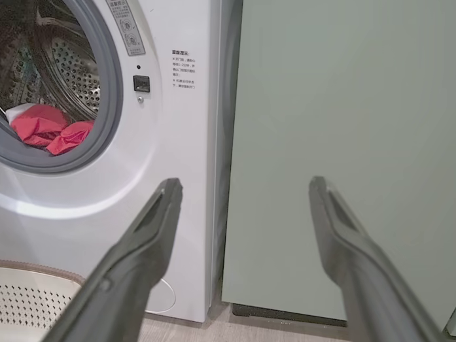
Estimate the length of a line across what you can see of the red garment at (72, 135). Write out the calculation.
Actual size ≈ 8.3 cm
Opposite edges: (53, 154), (87, 121)
Size in the image = √((87 - 53)² + (154 - 121)²) = 47 px
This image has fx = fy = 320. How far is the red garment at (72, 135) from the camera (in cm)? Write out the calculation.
Depth = focal length · actual size / size in the image = 320 · 8.3 / 47 = 56.5 cm
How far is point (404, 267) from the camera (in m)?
0.541
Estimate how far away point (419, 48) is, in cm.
39.4
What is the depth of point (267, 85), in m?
0.434
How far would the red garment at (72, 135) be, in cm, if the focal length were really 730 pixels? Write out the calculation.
Depth = focal length · actual size / size in the image = 730 · 8.3 / 47 = 128.9 cm
